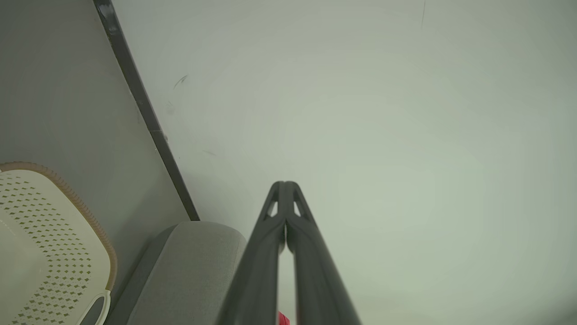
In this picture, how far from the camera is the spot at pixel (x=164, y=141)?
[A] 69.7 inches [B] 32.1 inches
B
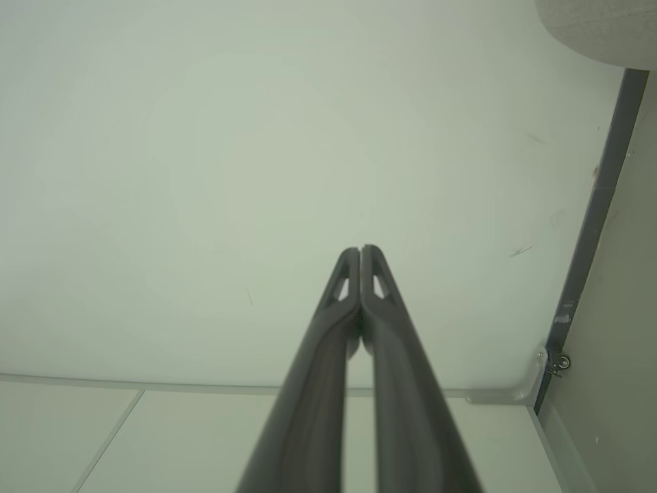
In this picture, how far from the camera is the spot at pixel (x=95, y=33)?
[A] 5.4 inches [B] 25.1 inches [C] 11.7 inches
B
